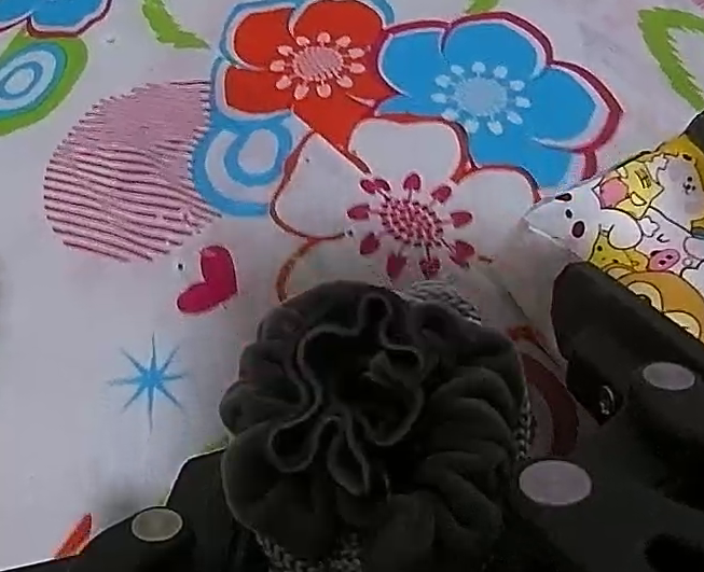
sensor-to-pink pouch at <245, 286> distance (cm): not visible
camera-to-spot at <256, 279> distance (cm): 15.1
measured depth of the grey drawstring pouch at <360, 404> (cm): 7.5
